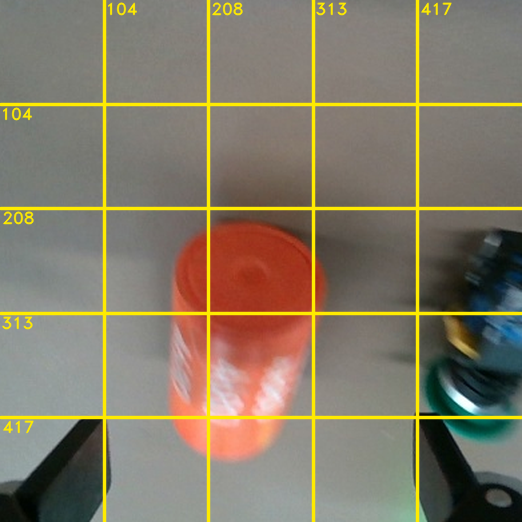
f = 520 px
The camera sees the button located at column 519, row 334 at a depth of 16 centimetres.
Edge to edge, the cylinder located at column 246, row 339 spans 4 centimetres.
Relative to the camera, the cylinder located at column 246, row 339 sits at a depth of 15 centimetres.
